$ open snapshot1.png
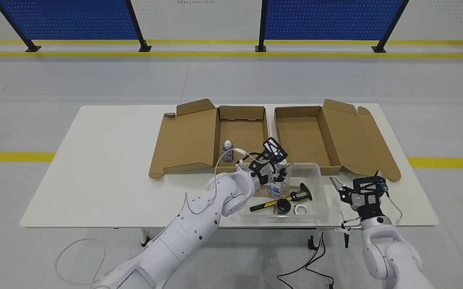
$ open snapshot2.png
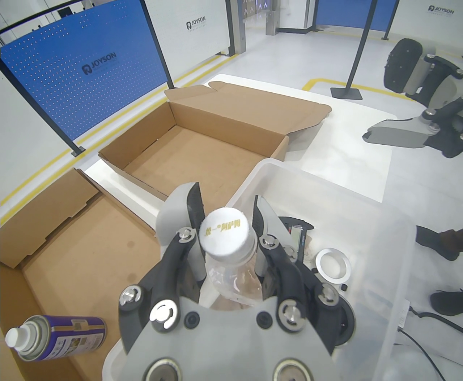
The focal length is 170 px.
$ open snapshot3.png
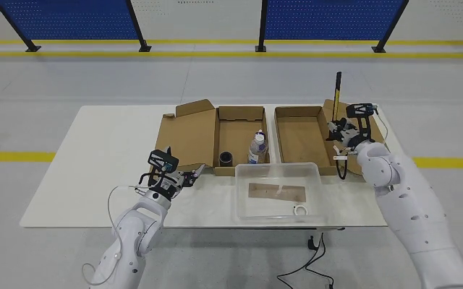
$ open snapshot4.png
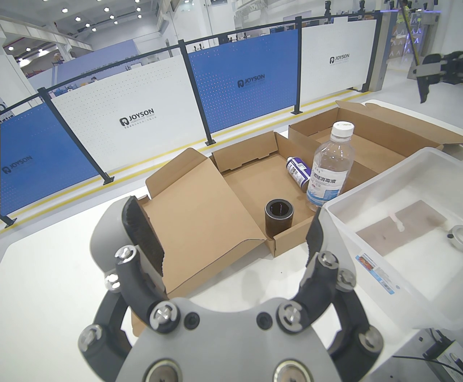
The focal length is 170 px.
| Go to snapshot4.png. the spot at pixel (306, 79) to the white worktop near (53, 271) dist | 324.3 centimeters |
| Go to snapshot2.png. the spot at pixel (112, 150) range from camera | 36.5 centimeters |
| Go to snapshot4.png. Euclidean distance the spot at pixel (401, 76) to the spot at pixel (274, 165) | 475.6 centimeters |
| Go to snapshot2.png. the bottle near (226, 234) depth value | 10.5 centimeters |
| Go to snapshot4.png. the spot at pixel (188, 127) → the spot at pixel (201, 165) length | 207.9 centimeters |
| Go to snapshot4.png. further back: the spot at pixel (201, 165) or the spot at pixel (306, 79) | The spot at pixel (306, 79) |
